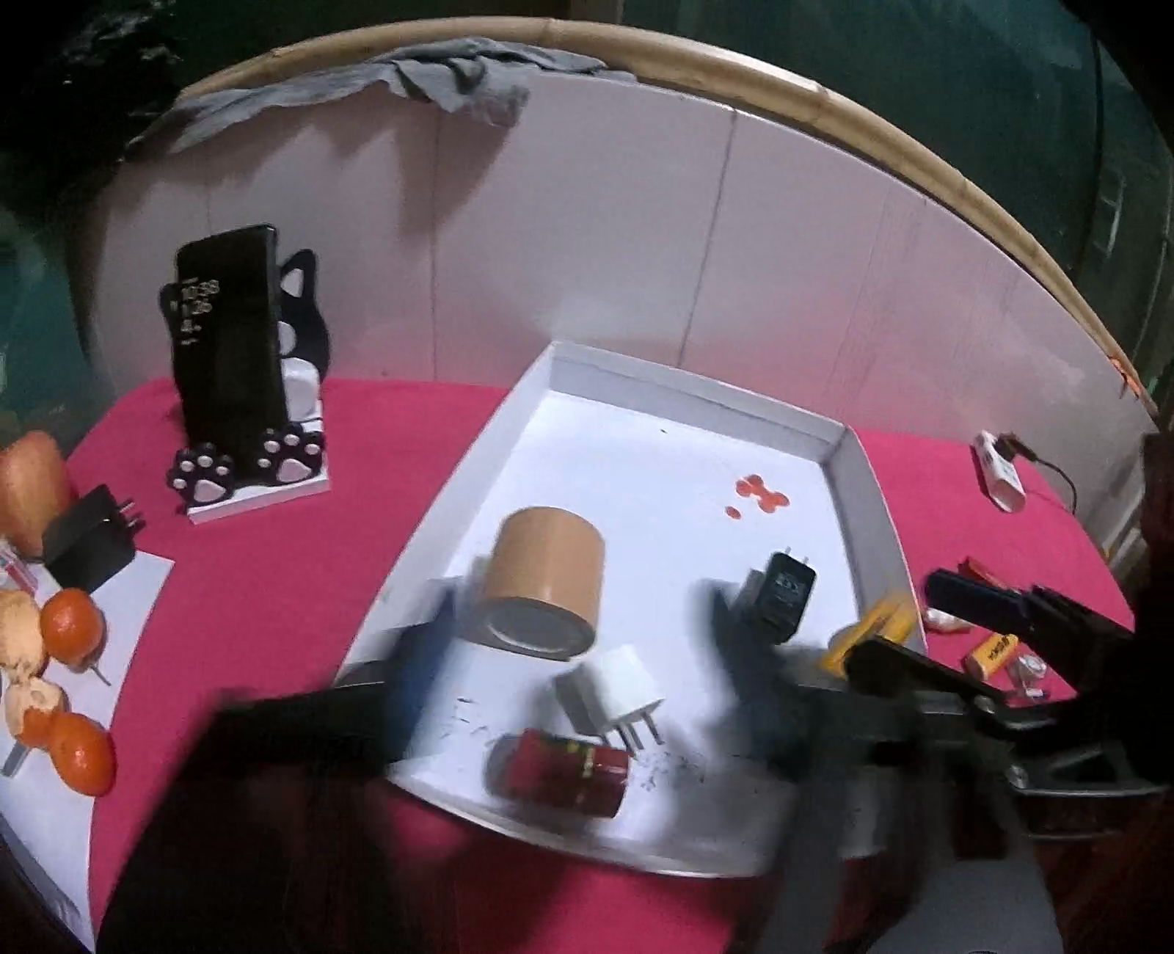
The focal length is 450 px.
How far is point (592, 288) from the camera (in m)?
0.303
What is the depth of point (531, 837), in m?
0.105
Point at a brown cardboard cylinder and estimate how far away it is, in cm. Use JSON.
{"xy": [540, 591], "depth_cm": 16.1}
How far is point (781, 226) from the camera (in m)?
0.274
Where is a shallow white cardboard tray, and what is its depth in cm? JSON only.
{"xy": [633, 445], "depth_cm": 31.5}
